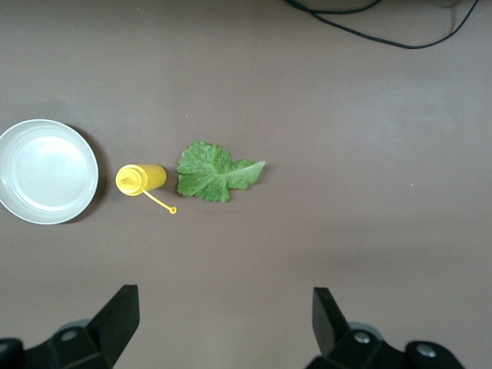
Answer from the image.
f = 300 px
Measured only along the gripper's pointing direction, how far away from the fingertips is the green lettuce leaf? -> About 16.3 in along the axis.
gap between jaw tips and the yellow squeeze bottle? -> It's 12.6 in.
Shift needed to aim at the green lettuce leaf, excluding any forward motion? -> Roughly 2.4 in to the left and 1.6 in up.
